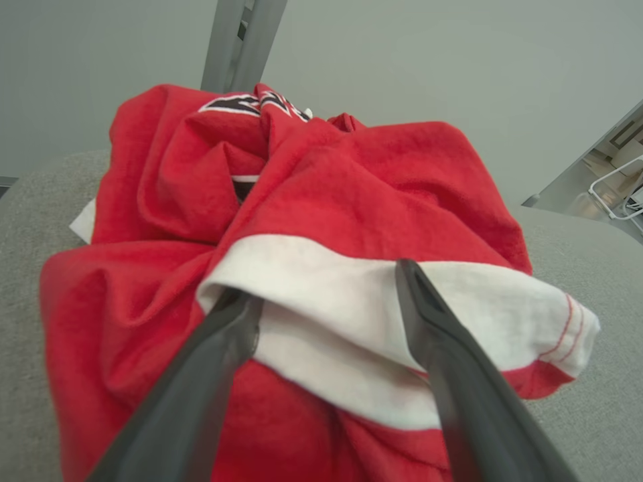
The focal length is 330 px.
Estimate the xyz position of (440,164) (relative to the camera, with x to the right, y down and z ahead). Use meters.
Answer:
(0.051, -0.033, 0.141)

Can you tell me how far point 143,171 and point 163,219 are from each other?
0.022 metres

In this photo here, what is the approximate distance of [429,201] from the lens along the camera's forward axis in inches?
5.38

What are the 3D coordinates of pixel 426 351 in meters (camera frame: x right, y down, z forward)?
(0.026, 0.027, 0.081)

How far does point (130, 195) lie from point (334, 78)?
472 mm

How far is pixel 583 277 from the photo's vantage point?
15.16 inches

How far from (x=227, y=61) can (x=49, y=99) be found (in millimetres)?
237

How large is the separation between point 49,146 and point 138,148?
461 mm

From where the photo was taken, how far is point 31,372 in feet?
0.435

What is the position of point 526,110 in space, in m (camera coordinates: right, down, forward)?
(0.452, -0.288, 0.712)

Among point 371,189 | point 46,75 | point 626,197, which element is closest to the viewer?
point 371,189

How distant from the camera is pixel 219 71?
45.9 cm

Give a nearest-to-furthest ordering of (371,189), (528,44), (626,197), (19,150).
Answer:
(371,189), (19,150), (528,44), (626,197)

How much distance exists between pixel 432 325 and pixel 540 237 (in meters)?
0.421

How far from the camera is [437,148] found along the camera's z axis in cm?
14.2

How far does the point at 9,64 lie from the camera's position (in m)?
0.365

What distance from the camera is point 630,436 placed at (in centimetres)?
23.5

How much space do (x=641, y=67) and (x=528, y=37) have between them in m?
0.400

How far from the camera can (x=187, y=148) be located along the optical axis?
0.125 metres

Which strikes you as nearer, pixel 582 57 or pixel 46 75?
pixel 46 75

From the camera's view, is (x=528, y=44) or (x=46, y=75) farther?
(x=528, y=44)

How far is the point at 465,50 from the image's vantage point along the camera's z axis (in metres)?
0.552

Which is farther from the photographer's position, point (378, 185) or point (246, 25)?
point (246, 25)
